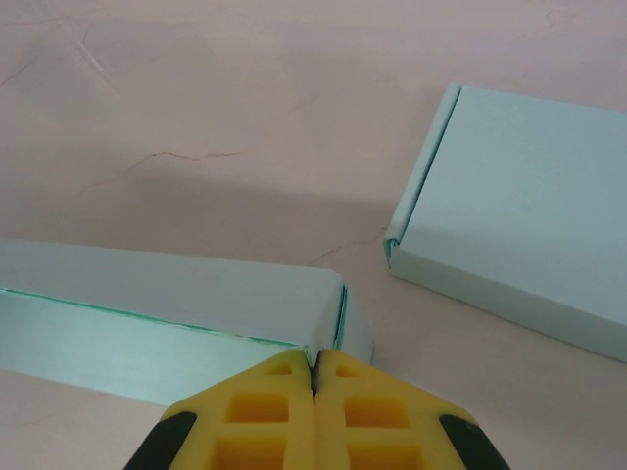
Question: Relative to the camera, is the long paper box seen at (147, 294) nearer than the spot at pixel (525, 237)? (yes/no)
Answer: Yes

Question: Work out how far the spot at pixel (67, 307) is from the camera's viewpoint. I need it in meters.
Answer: 0.107 meters

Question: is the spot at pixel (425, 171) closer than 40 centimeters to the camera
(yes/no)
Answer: Yes

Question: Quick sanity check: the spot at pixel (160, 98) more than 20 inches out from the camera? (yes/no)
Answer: No

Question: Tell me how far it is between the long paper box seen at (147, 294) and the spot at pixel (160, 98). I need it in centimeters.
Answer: 25.6 centimeters

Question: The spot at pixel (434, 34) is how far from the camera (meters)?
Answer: 0.280 meters

